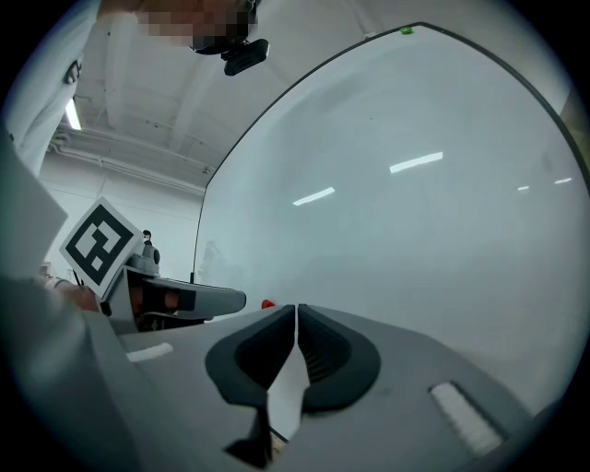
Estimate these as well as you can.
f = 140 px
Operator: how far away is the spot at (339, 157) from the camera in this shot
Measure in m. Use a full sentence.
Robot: The z-distance from the camera to the spot at (339, 157) is 0.161 m.
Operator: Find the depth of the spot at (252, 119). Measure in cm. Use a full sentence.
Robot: Relative to the camera, the spot at (252, 119) sits at a depth of 205.4 cm.
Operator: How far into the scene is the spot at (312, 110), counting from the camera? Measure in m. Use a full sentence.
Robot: In camera coordinates, the spot at (312, 110) has a depth of 0.208 m.
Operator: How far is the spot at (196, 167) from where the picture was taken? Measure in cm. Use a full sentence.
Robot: From where the picture was taken, the spot at (196, 167) is about 255.9 cm away.
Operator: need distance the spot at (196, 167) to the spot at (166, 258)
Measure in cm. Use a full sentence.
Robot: The spot at (166, 258) lies at a distance from the spot at (196, 167) of about 210.1 cm.
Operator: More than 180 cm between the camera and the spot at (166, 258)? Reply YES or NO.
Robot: YES.
